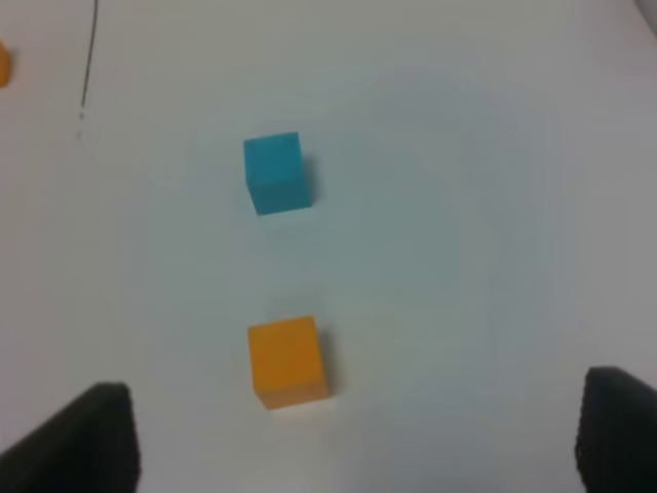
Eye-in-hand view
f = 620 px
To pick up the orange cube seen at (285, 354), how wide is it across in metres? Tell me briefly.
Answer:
My estimate is 0.036 metres.
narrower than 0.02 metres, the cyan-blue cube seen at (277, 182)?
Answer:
no
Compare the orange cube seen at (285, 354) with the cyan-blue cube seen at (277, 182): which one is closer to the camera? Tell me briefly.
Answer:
The orange cube sits closer.
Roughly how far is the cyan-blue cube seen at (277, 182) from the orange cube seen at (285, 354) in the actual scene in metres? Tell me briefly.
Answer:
Best guess: 0.112 metres.
